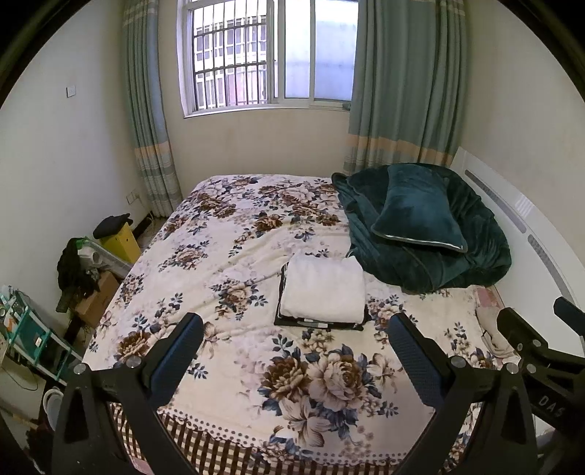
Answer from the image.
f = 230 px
Prompt: Which sits closer to the camera, point (x=279, y=280) or point (x=295, y=196), in this frame?
Response: It's point (x=279, y=280).

Prompt: Given 80 inches, is the floral bedspread at pixel (x=227, y=256) nearer the camera than that?
Response: yes

Prompt: Guess how far point (x=237, y=297) is from the lens. (Unit: inches)
Response: I'd say 29.0 inches.

Prompt: Along the viewing direction, how far away is point (x=240, y=104)? (Unit: inches)
Response: Looks like 59.1 inches.

Prompt: What's the depth of point (x=209, y=399) in this frame? (Unit: inches)
Response: 18.6 inches from the camera.

